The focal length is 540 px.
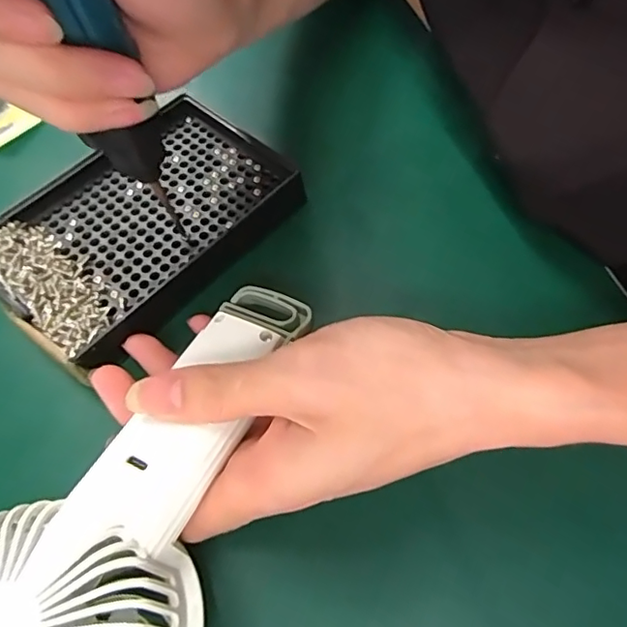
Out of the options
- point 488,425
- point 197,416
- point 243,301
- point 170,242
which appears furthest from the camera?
point 170,242

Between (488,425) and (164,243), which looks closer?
(488,425)

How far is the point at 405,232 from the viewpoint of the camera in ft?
0.935

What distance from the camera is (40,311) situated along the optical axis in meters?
0.256

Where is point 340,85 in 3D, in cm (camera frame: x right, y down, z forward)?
(2.0, -15.0, 34.8)

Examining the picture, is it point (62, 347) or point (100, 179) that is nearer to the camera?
point (62, 347)

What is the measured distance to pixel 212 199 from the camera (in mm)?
286

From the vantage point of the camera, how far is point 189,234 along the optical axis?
27.6 centimetres

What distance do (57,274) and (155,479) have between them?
4.84 inches

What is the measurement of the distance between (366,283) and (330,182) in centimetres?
7.2

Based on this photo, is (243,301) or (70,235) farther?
(70,235)

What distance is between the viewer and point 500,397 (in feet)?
0.563

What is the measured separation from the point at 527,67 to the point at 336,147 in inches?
5.06

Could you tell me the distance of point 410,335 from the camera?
17.6cm

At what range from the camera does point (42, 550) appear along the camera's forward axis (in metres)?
0.180

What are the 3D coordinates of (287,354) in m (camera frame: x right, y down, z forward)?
(-0.007, 0.013, 0.179)

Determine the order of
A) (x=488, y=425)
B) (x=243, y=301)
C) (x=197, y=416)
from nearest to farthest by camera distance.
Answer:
(x=488, y=425) < (x=197, y=416) < (x=243, y=301)

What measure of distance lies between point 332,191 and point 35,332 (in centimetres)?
15.9

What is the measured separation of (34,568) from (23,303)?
12.2 cm

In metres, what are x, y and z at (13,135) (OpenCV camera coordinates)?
(-0.173, -0.107, 0.343)

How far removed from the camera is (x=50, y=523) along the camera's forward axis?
184 millimetres

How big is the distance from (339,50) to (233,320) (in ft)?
0.750

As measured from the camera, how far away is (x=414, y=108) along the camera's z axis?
32.8cm
